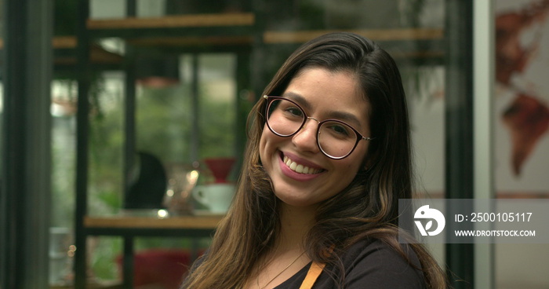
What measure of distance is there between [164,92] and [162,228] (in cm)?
55

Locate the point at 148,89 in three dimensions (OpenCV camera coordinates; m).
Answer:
(-0.52, -0.23, 2.62)

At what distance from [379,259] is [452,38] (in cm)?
151

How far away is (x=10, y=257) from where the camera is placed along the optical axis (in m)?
2.66

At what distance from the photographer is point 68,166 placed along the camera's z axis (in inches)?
105

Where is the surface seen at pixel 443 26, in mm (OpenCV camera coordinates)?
(630, -440, 2377)

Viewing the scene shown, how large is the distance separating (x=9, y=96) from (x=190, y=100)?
777 mm

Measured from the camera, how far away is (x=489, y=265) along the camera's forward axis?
2.29 meters

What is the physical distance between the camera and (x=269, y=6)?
8.18 ft

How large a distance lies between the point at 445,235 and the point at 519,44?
0.74m

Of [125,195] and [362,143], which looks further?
[125,195]

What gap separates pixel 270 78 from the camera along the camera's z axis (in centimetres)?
248

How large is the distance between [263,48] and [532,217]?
3.83 ft

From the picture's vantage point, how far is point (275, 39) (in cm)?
247

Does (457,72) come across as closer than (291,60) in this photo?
No

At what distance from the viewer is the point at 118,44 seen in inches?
104

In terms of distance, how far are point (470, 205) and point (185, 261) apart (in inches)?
44.4

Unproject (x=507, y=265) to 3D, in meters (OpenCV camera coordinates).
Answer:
(0.83, 0.43, 2.29)

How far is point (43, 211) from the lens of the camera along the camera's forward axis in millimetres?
2684

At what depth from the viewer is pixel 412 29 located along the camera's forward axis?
2.41 metres
